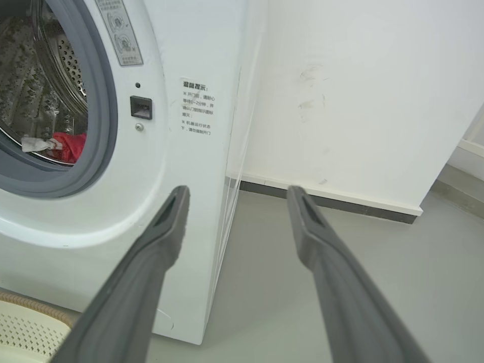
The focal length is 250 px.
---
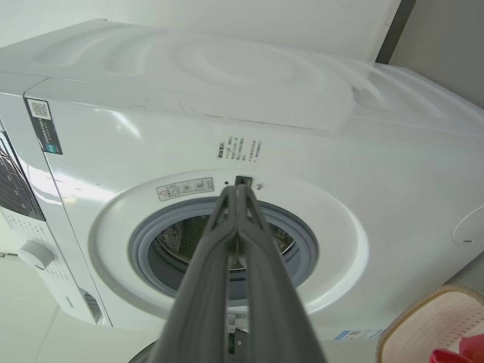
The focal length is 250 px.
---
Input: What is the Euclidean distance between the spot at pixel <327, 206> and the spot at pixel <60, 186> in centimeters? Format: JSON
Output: {"estimate_cm": 36.3}
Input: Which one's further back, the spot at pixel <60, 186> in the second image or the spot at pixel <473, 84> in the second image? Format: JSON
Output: {"estimate": "spot at pixel <473, 84> in the second image"}
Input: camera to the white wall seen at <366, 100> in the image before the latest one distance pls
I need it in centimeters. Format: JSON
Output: {"estimate_cm": 76.6}
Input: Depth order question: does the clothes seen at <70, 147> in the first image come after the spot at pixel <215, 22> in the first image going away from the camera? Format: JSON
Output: {"estimate": true}
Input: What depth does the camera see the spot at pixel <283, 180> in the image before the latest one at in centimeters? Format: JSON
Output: {"estimate_cm": 95.1}
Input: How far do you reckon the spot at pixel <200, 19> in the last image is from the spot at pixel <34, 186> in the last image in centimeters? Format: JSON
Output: {"estimate_cm": 63.2}
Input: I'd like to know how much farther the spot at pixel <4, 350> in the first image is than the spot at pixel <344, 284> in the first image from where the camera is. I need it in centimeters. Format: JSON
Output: {"estimate_cm": 35.3}
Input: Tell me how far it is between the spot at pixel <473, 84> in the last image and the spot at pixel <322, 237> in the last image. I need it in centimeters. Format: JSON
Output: {"estimate_cm": 47.5}
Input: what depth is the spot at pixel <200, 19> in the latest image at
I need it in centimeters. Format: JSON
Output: {"estimate_cm": 70.0}
